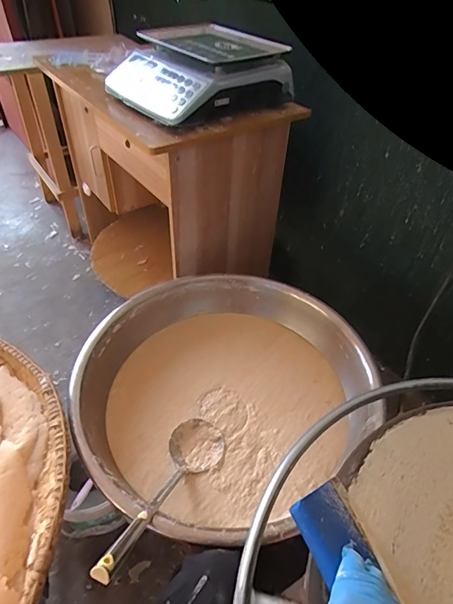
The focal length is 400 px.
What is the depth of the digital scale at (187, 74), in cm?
90.6
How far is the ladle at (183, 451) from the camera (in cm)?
65.8
